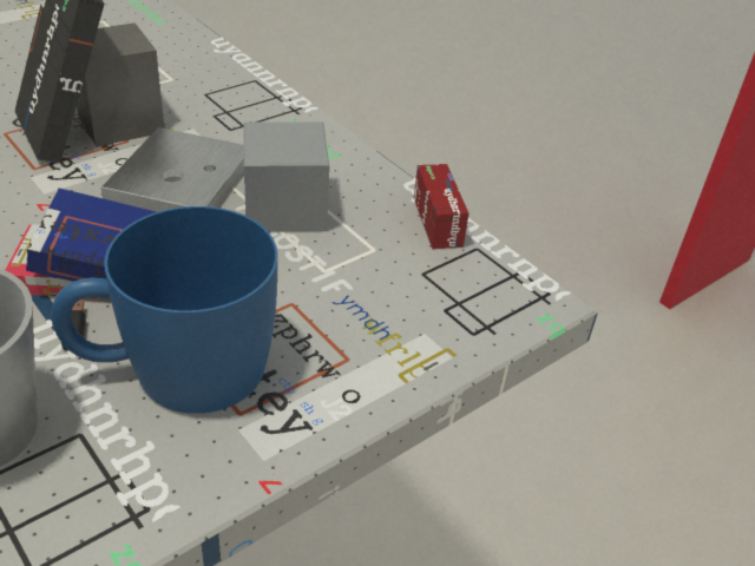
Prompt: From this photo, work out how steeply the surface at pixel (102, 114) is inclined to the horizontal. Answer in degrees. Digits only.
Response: 90

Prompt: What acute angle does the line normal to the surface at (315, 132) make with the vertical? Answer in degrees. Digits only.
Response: 0

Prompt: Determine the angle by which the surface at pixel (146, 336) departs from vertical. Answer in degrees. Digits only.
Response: 2

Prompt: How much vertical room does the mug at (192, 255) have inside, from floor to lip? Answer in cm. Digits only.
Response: 8

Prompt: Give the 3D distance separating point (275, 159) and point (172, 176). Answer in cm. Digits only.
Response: 10

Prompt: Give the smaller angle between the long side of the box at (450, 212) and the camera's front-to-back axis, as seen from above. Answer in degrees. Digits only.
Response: 14

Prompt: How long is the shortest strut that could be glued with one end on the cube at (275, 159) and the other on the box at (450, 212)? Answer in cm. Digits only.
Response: 7

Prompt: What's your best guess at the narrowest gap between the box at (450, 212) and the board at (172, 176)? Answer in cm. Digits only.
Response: 13

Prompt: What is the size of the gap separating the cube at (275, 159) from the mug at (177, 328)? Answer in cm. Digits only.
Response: 9

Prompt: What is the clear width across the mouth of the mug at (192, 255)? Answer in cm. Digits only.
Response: 8

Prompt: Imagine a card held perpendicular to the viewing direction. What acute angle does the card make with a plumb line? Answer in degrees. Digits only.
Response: 40

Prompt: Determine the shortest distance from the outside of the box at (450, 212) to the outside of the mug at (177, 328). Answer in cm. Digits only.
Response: 14

